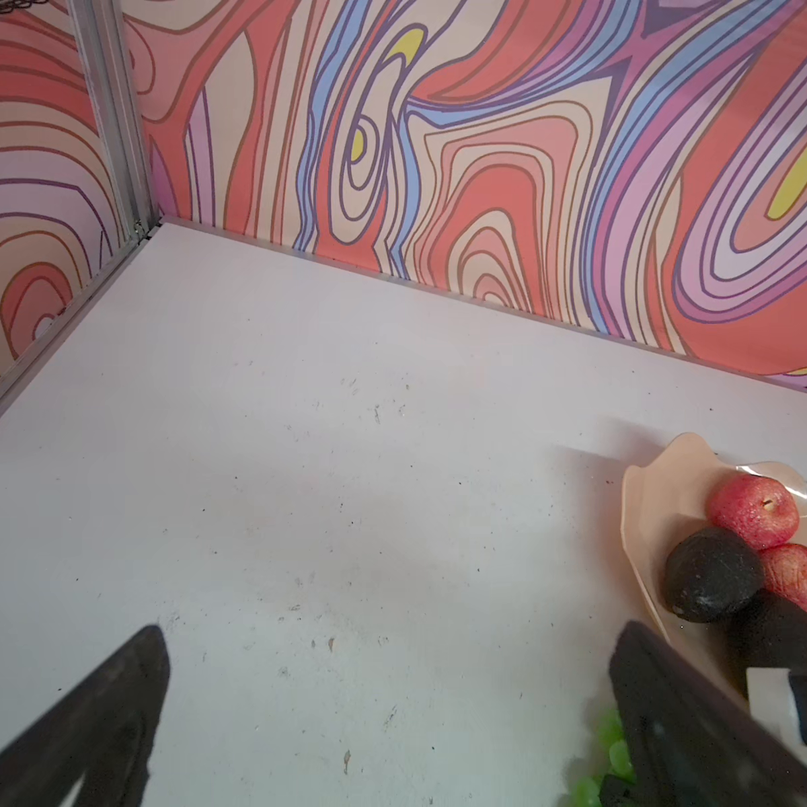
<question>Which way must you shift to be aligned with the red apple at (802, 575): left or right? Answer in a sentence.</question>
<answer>To bring the tool in line with the red apple at (802, 575), nudge it right.</answer>
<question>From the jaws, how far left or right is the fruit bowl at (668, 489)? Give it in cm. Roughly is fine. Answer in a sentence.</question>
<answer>The left/right displacement of the fruit bowl at (668, 489) relative to the tool tip is 27 cm to the right.</answer>
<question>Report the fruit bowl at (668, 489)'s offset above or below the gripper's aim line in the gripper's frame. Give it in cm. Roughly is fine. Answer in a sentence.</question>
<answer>For the arm to point straight at the fruit bowl at (668, 489), its up/down shift in gripper coordinates is 17 cm down.</answer>
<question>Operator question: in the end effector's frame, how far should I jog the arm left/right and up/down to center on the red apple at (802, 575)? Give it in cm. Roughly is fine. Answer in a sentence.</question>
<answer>The in-plane displacement from the gripper axis to the red apple at (802, 575) amounts to 34 cm to the right and 20 cm down.</answer>
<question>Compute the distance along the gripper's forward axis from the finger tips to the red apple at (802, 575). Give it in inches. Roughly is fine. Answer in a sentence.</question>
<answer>Depth-wise, along the approach, the red apple at (802, 575) lies in front of the fingers by 8 in.</answer>
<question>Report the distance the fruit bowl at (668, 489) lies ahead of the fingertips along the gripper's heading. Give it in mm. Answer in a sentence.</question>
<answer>The approach-axis offset between the TCP and the fruit bowl at (668, 489) is 276 mm.</answer>
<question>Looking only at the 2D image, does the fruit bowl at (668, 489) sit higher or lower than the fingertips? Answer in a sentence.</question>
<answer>In the 2D image, the fruit bowl at (668, 489) appears higher than the fingertips.</answer>
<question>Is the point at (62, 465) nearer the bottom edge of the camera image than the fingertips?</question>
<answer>No.</answer>
